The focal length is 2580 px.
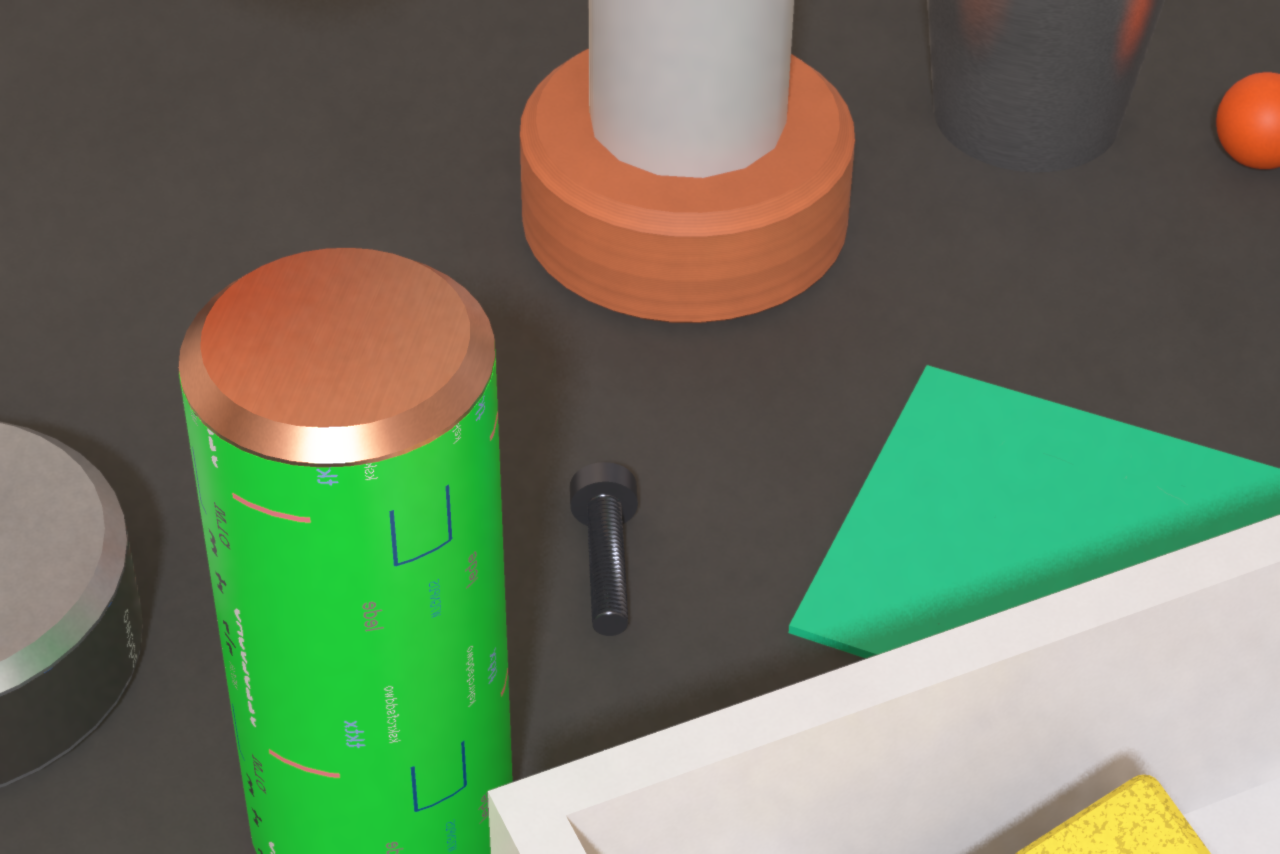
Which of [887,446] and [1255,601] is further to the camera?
[887,446]

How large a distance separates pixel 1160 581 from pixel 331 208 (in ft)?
0.900

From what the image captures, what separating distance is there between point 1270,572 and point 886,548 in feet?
0.387

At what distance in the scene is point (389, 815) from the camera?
481mm

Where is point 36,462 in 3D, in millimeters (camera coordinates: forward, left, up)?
(549, 128, -8)

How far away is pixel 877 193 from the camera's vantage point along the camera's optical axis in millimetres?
673

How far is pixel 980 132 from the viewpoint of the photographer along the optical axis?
0.676m

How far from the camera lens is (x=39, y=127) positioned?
0.690m

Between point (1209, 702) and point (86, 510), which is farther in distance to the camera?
point (86, 510)

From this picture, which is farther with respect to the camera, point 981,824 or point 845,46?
point 845,46

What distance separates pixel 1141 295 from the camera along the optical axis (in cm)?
64.5

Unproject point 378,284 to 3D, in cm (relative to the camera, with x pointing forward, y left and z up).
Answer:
(44.1, 4.5, 2.4)

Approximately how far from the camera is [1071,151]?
26.61 inches

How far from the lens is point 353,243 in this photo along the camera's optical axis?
25.85 inches

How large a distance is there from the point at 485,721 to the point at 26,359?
0.200 m

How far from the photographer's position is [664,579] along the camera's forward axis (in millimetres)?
574

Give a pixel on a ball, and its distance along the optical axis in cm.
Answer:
(1252, 121), 66.5 cm

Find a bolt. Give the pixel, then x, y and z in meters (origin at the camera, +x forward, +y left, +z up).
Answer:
[604, 518], at (0.572, 0.008, -0.020)
